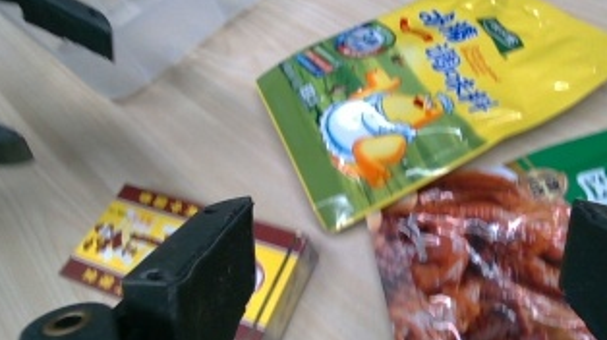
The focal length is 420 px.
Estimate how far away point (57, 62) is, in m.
0.357
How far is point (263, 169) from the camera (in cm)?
26.2
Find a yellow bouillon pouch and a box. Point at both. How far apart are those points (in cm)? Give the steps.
Yellow bouillon pouch: at (397, 97), depth ~ 24.8 cm
Box: at (144, 215), depth ~ 22.6 cm
Difference in the image plane ~ 15.4 cm
Depth difference = 24.8 - 22.6 = 2.2 cm
Straight-line distance = sqrt(difference in the image plane**2 + depth difference**2) = sqrt(15.4**2 + 2.2**2) = 15.6 cm
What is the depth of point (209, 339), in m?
0.072
